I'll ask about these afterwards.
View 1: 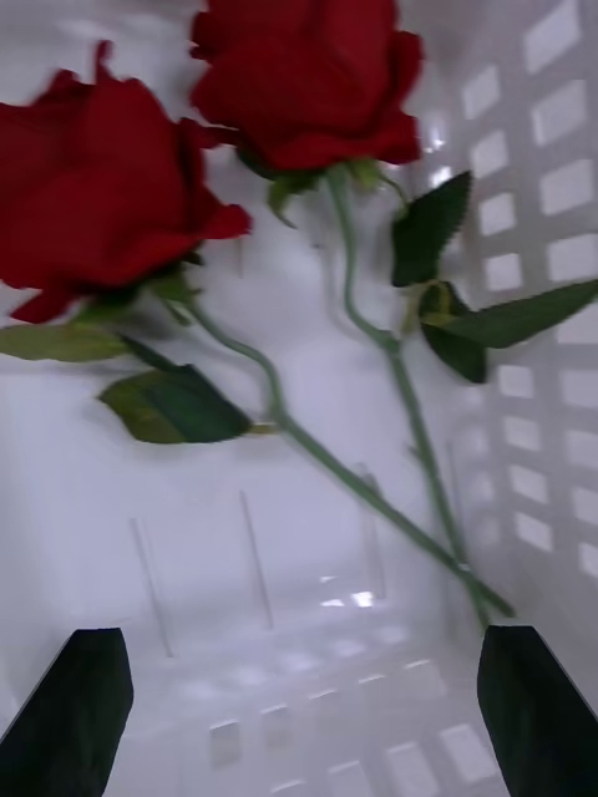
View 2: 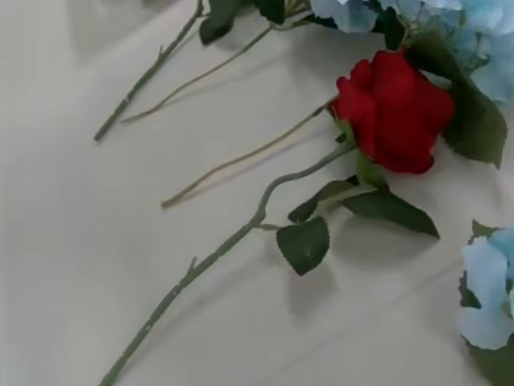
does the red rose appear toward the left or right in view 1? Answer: Left.
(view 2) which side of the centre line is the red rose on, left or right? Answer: Right.
